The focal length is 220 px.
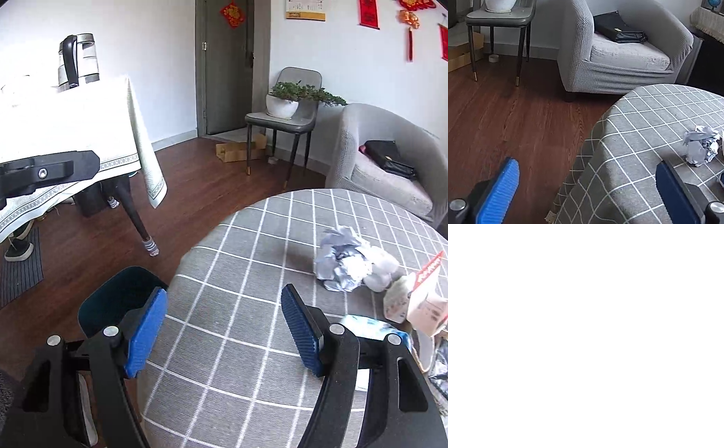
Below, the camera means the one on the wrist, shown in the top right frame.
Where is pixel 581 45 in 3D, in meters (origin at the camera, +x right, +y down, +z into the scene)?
(-0.024, -0.316, 1.019)

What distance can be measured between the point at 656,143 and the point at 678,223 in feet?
0.78

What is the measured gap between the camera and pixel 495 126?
1.02 meters

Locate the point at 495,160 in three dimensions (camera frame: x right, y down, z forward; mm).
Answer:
(-376, 207, 855)

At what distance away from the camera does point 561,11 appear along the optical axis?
150.7 centimetres

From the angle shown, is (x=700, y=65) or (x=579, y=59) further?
(x=700, y=65)

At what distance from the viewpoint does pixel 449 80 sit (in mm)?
1266

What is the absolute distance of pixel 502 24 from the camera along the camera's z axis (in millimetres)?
1117

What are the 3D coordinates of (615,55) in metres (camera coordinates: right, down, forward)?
(0.148, -0.283, 1.089)

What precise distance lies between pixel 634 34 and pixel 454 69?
126.5cm

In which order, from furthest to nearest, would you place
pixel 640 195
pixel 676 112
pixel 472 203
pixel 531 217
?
pixel 531 217
pixel 676 112
pixel 640 195
pixel 472 203

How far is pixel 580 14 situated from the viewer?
93.3 cm

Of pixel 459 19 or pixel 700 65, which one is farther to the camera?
pixel 459 19

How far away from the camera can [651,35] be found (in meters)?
1.32

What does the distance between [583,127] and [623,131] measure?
81.5cm

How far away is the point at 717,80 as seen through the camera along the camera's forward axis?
62.51 inches

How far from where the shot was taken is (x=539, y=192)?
0.78m

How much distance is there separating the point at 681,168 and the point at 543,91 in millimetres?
1155

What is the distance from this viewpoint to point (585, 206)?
0.881ft

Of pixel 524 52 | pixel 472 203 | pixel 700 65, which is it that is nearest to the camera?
pixel 472 203

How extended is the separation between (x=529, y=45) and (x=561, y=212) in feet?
4.88

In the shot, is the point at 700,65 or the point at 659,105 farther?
the point at 700,65

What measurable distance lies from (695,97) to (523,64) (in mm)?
1390
